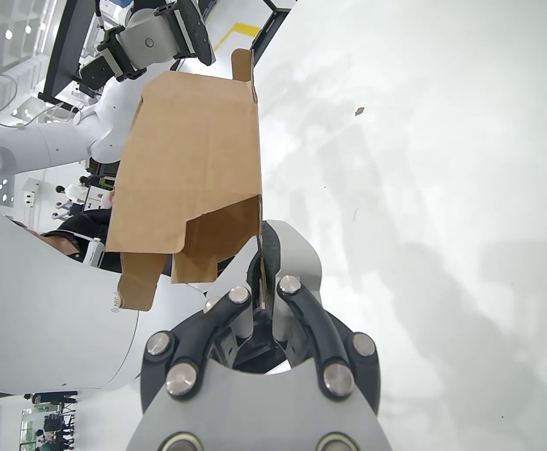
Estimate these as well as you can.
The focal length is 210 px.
- camera distance the surface at (153,310) minus the surface at (411,276): 15.4 cm
- camera distance the surface at (54,41) minus the surface at (463,246): 34.3 cm
- camera distance the surface at (35,223) minus the surface at (159,221): 284.5 cm
- the surface at (441,351) z-depth: 18.9 cm
- the surface at (463,246) ↔ the surface at (441,351) distance: 9.8 cm
